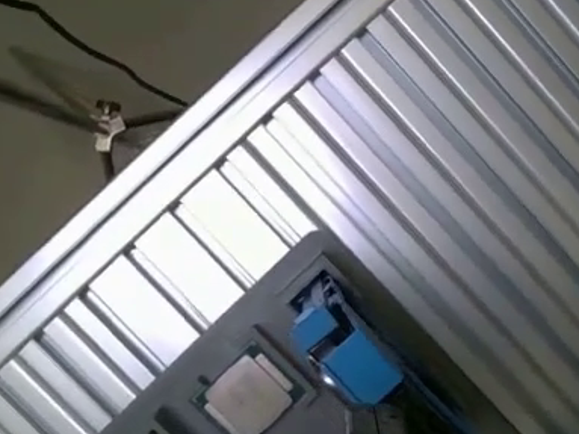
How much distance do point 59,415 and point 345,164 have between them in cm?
24.1

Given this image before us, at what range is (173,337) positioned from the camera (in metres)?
0.378

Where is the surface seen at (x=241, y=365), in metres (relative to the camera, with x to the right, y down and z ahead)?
(-0.029, 0.089, 0.356)

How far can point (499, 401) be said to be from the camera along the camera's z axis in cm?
37.2

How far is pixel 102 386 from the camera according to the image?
1.246 ft

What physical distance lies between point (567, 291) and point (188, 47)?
958 mm

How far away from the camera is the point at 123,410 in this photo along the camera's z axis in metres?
0.374

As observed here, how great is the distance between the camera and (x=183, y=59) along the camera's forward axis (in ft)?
3.851

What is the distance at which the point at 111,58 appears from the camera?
46.26 inches

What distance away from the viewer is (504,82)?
37.5 centimetres

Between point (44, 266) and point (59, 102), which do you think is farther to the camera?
point (59, 102)

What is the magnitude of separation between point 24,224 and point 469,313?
1.027 meters

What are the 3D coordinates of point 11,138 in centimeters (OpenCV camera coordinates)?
(-53.1, -14.9, 119.1)

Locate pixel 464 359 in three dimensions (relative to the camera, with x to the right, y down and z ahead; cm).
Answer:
(11.3, 9.2, 37.3)

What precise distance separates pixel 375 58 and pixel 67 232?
0.220 metres

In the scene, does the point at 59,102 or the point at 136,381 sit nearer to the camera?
the point at 136,381

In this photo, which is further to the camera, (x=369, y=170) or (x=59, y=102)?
(x=59, y=102)

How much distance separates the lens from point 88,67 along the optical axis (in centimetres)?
117.8

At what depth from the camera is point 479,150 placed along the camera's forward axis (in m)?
0.374

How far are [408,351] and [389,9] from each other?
215 millimetres

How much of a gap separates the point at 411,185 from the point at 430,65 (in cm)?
7.6
